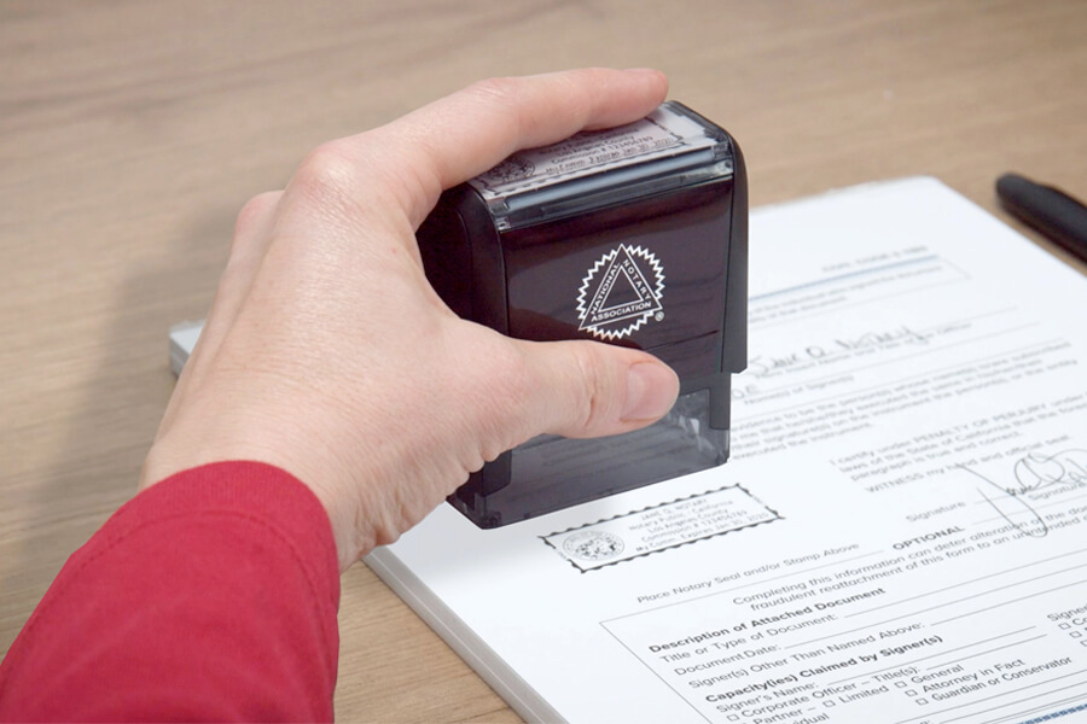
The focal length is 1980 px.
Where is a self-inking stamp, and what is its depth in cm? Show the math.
Location: (606, 286)
Opposite edges: (574, 503), (632, 123)
Size in the image = √((632 − 574)² + (503 − 123)²) = 384 px
Physical size ≈ 8.7 cm
Depth = focal length × physical size / size in the image = 1980 × 8.7 / 384 = 44.9 cm
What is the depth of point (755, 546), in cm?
46.1
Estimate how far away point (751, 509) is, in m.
0.47
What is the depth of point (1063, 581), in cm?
44.7
